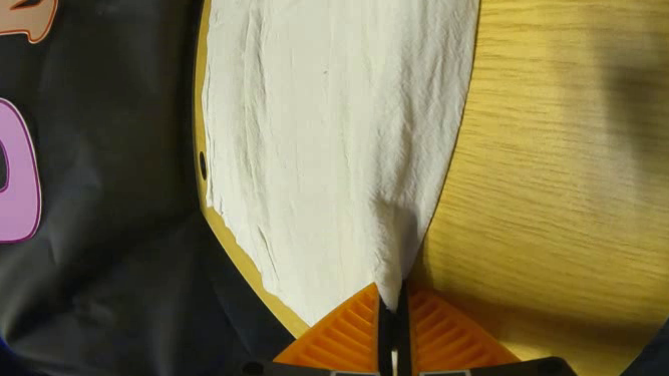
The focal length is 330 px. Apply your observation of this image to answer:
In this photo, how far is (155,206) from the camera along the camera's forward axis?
1.989ft

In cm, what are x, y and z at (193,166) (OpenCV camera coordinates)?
(-31.7, -4.3, 66.7)

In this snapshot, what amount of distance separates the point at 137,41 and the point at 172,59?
9.4 cm

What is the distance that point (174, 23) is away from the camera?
537 millimetres

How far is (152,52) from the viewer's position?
1.728 ft

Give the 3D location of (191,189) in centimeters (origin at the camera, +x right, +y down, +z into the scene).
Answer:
(-32.5, 1.1, 67.5)

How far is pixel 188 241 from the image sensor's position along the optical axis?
663 millimetres

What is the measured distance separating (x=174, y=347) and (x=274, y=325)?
0.27 meters

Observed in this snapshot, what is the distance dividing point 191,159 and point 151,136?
0.11 metres

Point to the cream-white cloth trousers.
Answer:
[347,45]

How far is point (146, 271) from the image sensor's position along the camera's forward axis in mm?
576

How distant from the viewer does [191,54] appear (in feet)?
1.96

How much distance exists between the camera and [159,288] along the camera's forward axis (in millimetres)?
590

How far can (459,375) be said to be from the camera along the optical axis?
2.56 inches
